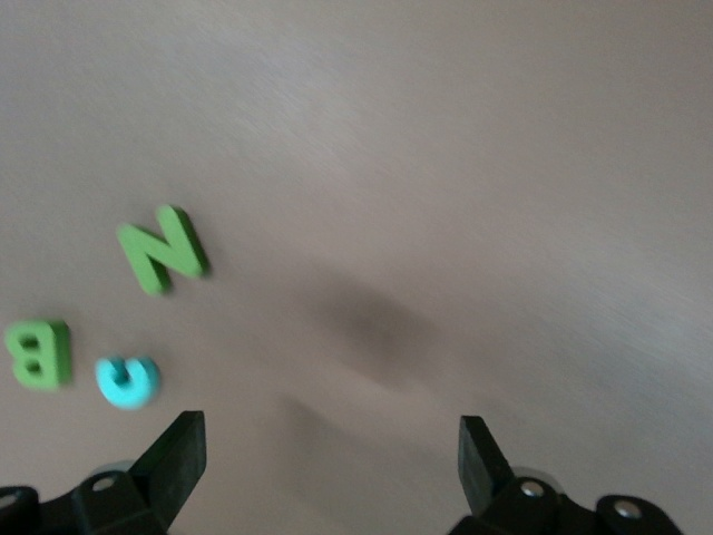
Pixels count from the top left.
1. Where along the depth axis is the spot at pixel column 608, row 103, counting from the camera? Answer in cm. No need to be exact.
Around 17 cm.
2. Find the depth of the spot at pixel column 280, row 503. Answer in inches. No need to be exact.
Around 8 in.
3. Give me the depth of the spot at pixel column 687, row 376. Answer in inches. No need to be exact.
Around 7 in.
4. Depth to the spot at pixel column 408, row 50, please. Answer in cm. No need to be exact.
Around 17 cm.
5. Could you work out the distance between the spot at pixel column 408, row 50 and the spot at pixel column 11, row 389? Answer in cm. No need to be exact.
Around 24 cm.
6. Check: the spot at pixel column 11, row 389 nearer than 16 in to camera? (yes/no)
Yes.
